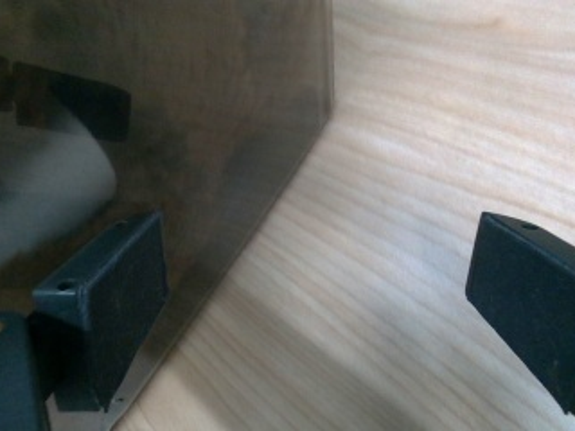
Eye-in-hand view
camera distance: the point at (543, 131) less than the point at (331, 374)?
no
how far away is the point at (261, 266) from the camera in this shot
15.1 cm
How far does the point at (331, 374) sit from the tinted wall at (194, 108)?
9.4 cm
